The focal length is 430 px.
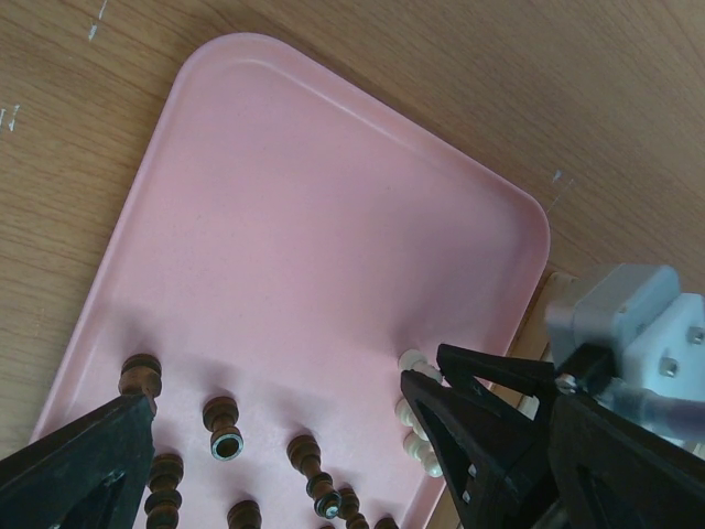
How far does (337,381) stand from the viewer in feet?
0.772

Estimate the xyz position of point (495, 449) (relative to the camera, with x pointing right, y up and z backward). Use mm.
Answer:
(54, -67, -158)

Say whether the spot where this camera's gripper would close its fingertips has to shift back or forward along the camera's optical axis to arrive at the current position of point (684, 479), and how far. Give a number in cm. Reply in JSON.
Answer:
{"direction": "back", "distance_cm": 3.7}

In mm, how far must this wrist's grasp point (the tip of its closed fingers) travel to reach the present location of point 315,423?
151

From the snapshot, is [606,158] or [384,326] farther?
[606,158]

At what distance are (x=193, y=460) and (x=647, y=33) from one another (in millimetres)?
366

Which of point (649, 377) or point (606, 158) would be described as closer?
point (649, 377)

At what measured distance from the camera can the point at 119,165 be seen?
17.8 cm

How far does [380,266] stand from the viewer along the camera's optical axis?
0.231m

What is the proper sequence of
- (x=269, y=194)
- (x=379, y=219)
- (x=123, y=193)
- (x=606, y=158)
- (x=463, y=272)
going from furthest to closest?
(x=606, y=158) → (x=463, y=272) → (x=379, y=219) → (x=269, y=194) → (x=123, y=193)

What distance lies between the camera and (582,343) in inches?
5.34

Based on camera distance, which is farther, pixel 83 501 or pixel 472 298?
pixel 472 298

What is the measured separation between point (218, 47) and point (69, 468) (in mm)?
161

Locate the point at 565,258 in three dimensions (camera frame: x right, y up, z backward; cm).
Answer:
(14.3, 0.6, -28.3)

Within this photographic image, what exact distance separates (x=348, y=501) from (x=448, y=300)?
129mm

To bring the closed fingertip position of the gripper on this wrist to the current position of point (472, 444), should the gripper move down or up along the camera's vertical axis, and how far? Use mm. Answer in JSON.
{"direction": "down", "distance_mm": 34}

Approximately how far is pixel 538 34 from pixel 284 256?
0.620ft

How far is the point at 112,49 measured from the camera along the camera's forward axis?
169mm

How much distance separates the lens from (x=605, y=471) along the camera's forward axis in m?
0.075

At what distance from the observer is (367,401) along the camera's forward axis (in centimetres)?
24.5

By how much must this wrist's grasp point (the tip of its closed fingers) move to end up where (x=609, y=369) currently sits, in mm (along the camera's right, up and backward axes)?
(79, 3, -34)

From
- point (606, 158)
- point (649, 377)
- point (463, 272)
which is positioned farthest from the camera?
point (606, 158)

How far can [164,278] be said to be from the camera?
0.191m

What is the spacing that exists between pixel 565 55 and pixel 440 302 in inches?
6.40

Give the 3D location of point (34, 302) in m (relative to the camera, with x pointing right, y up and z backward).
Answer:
(-0.130, -0.015, -0.177)

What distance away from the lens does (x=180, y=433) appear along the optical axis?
8.18 inches

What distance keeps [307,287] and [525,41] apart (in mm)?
183
